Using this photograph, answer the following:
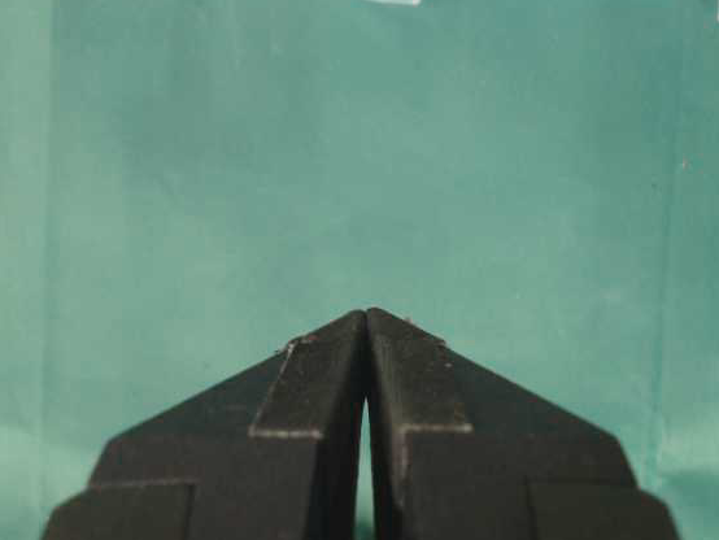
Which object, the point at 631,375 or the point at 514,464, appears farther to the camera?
the point at 631,375

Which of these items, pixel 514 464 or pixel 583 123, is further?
pixel 583 123

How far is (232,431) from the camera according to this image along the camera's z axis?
0.281 feet

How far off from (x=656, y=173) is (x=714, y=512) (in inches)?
5.62

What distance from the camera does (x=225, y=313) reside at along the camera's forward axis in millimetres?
328

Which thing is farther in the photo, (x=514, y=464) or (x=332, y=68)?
(x=332, y=68)

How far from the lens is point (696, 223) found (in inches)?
13.37

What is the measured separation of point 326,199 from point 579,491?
10.18 inches

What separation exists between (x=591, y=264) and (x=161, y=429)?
0.902 feet

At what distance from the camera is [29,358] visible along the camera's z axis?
32.3 centimetres

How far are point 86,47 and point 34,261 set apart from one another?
8.3cm

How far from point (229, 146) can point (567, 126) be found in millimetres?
133

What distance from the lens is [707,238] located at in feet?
1.117

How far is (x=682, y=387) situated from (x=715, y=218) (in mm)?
70

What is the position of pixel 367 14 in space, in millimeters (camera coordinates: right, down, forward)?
(3, -97, 325)

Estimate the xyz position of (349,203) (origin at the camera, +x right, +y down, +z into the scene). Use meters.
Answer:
(-0.004, -0.026, 0.329)

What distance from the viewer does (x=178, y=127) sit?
0.322 m

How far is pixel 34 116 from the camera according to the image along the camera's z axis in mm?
317

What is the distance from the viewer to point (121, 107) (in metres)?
0.320

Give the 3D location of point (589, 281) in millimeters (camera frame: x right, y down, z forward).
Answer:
(92, 4, 338)

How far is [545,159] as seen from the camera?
333 mm
